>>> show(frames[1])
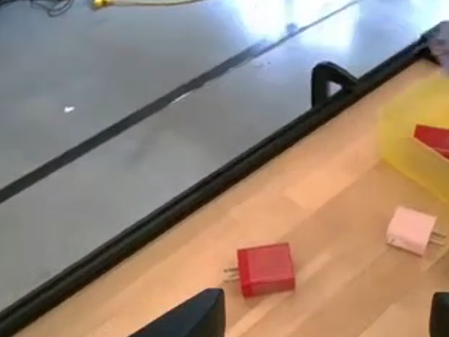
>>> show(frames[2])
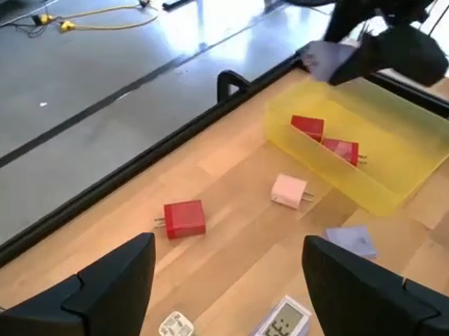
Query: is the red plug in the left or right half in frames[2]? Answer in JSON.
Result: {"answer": "right"}
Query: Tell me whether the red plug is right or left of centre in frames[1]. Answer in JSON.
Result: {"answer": "right"}
